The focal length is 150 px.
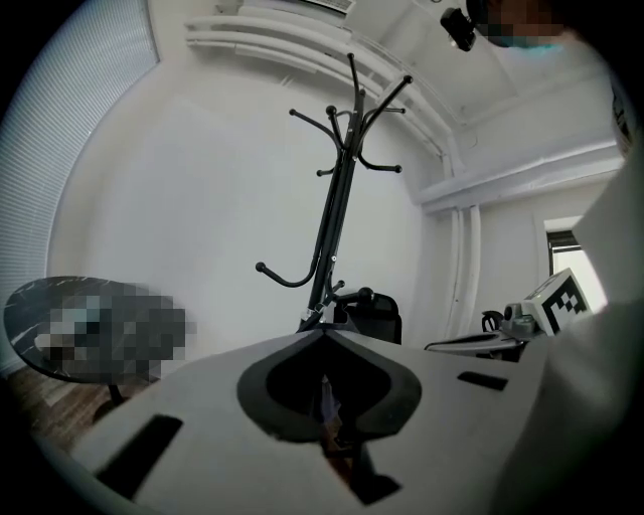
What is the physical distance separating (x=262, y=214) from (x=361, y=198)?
0.76 m

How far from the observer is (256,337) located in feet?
2.71

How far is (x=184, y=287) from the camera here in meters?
0.70

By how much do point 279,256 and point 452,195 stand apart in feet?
5.25

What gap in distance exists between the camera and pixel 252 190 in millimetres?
862

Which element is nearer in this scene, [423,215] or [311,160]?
[311,160]

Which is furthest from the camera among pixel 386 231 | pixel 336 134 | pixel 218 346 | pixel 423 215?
pixel 423 215

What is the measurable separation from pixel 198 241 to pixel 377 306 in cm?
120.1

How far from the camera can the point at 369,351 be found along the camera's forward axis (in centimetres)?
7.2

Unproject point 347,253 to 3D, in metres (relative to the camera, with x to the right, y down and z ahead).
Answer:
(0.180, -0.016, 1.072)

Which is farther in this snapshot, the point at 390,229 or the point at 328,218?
the point at 390,229

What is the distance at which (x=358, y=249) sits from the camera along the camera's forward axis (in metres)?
1.11

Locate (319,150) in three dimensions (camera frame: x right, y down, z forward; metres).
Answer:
(-0.022, -0.822, 1.035)

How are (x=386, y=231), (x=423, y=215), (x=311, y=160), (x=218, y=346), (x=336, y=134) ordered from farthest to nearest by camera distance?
(x=423, y=215) → (x=386, y=231) → (x=311, y=160) → (x=218, y=346) → (x=336, y=134)

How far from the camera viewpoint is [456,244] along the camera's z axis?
3.690ft

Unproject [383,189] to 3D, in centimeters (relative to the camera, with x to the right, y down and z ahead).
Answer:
(55.2, -60.0, 124.4)

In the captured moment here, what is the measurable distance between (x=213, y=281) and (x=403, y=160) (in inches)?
79.32

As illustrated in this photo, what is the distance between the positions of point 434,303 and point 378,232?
3.048ft

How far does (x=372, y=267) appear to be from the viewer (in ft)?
3.76

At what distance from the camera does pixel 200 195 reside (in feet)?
2.46

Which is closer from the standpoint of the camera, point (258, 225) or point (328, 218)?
point (328, 218)

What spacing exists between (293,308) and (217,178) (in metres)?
0.96

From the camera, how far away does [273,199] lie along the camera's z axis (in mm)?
906
